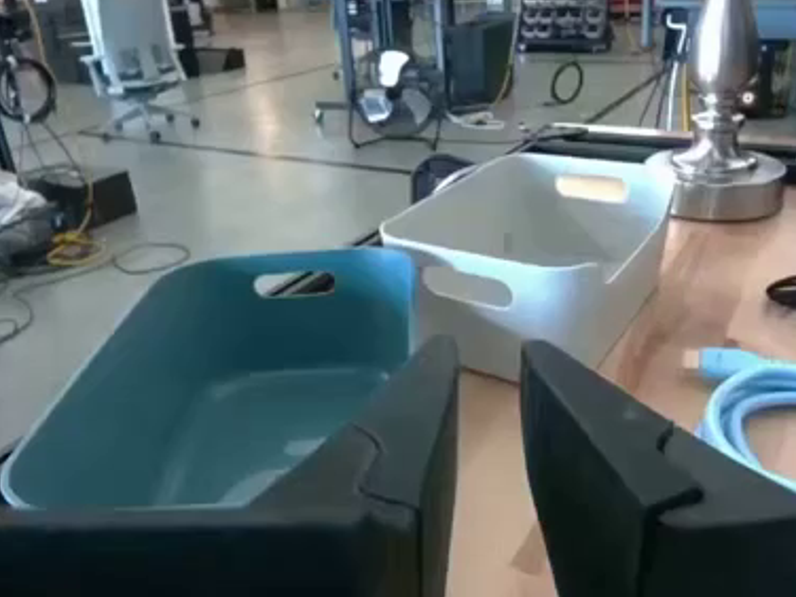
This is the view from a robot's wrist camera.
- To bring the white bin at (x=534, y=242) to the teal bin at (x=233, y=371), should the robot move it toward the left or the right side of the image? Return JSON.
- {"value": "left"}
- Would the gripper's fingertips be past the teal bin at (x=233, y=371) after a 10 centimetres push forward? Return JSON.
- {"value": false}
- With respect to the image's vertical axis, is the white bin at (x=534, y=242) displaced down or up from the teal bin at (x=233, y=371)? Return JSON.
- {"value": "up"}
